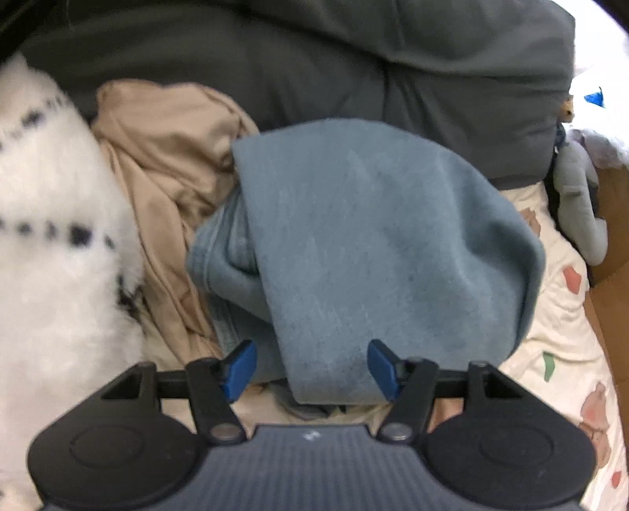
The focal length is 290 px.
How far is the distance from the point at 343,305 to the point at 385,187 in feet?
0.340

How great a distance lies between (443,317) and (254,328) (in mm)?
135

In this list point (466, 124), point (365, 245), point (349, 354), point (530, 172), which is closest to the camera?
point (349, 354)

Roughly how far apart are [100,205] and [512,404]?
0.643 feet

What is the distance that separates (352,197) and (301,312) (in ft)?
0.315

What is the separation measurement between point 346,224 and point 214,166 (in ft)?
0.394

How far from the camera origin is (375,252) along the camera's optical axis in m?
0.199

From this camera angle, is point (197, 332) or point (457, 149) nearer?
point (197, 332)

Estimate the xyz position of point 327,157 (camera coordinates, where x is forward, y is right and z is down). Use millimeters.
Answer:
(216, 12, -93)

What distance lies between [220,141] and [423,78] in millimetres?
270

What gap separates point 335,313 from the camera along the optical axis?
17.9 centimetres

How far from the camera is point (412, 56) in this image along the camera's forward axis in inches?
10.26

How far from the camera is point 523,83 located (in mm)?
289

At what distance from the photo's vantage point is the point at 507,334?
0.625ft

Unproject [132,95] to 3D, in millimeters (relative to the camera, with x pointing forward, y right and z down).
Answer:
(169, -146, -147)

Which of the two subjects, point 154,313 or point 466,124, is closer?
point 154,313

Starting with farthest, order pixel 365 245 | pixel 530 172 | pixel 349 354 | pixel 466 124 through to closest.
pixel 530 172 → pixel 466 124 → pixel 365 245 → pixel 349 354

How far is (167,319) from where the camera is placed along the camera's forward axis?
214mm

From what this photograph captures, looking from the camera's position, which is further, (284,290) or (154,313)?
(154,313)

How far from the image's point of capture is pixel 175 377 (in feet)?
0.295

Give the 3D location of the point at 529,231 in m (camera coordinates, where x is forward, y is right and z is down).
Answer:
(0.184, 0.175, -0.036)

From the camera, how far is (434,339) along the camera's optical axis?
18.2cm

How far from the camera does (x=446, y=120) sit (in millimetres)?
337
